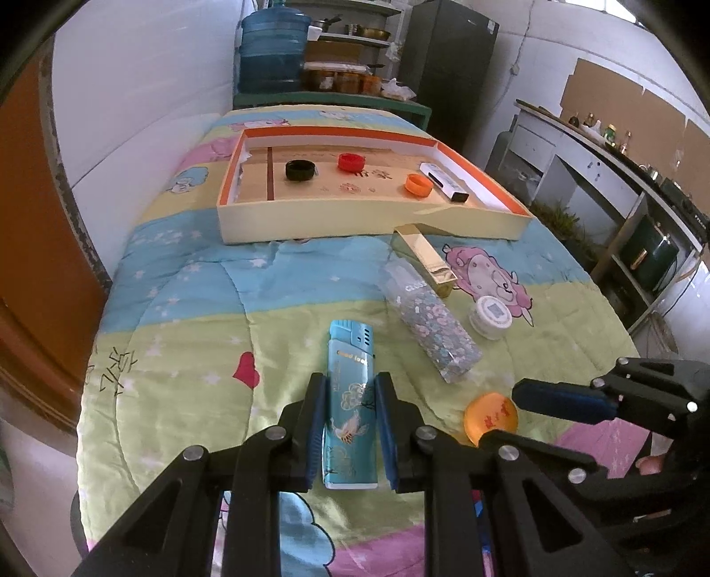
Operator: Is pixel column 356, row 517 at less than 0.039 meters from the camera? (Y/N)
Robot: N
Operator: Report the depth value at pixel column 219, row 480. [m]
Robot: 0.063
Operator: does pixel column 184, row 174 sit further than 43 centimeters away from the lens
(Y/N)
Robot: N
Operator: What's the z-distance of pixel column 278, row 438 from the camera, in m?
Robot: 0.075
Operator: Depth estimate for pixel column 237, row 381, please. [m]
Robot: 0.121
